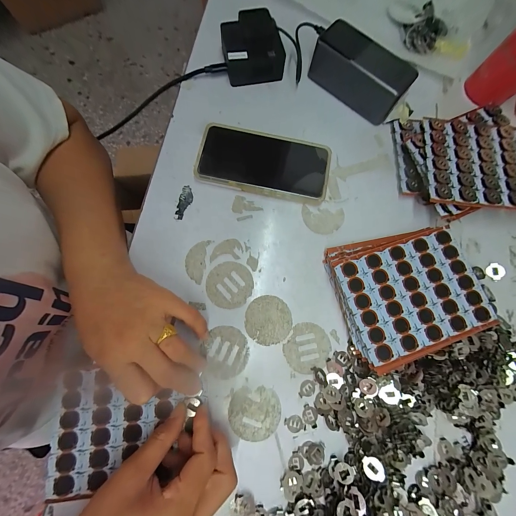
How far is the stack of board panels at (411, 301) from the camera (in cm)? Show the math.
Opposite edges: (347, 328), (473, 271)
Real size ≈ 15.7 cm
Size in pixels = √((473 - 347)² + (328 - 271)²) = 138 px
Focal length ≈ 230 px
Distance = focal length · real size / size in pixels = 230 · 15.7 / 138 = 26.2 cm
